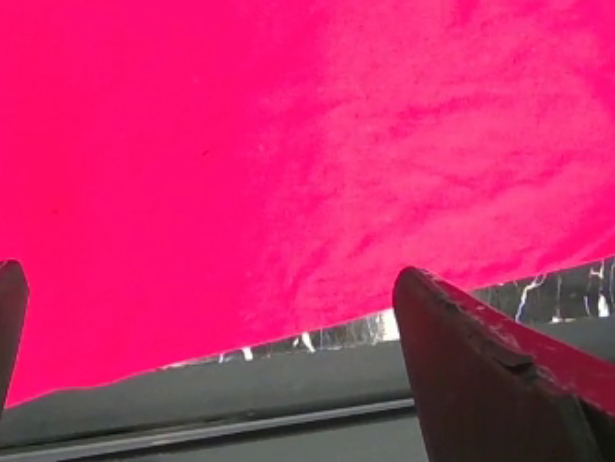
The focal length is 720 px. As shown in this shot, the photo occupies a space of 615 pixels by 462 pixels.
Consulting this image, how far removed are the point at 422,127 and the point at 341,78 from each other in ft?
0.18

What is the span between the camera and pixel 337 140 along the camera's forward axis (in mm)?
368

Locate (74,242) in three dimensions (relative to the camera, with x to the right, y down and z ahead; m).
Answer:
(-0.107, 0.005, 0.321)

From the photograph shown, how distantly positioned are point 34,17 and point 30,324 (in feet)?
0.46

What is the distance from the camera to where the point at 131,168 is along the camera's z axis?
1.074 feet

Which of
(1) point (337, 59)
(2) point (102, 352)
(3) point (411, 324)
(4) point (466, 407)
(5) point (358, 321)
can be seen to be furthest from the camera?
(5) point (358, 321)

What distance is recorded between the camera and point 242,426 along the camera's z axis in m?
0.38

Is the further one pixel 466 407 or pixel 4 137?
pixel 4 137

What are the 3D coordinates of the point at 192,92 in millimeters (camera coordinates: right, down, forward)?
(-55, -66, 334)

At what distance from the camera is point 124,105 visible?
322mm

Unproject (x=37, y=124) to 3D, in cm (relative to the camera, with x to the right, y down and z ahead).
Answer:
(-12.1, -4.8, 30.7)

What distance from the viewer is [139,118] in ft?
1.07

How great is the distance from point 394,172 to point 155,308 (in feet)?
0.47

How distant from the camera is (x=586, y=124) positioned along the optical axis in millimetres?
427

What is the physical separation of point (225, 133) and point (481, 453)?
25.7 cm

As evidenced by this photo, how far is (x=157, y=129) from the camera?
330mm

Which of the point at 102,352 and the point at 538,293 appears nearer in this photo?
the point at 102,352

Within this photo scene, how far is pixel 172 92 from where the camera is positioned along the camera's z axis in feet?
1.08

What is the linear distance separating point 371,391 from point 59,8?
25.4cm

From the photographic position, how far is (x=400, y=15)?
0.37m

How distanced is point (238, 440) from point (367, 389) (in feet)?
0.25

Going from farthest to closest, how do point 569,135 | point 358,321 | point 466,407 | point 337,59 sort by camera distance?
point 569,135 > point 358,321 > point 337,59 > point 466,407

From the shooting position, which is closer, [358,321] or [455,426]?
[455,426]
